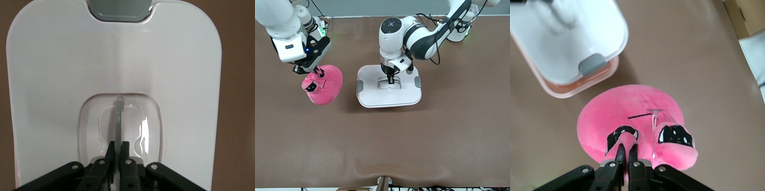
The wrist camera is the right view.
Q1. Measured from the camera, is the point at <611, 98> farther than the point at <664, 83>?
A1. No

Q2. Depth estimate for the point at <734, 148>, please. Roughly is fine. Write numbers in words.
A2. Six hundred thirty-six millimetres

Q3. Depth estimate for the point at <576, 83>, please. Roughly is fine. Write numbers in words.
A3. Four hundred eighty-three millimetres

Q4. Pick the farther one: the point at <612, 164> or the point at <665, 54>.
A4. The point at <665, 54>

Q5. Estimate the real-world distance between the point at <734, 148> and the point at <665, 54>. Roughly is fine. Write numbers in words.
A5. Four hundred eighty-two millimetres

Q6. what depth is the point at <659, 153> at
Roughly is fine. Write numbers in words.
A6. One hundred eighty-nine millimetres

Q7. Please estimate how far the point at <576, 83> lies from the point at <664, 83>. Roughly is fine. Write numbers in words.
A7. Three hundred fifteen millimetres

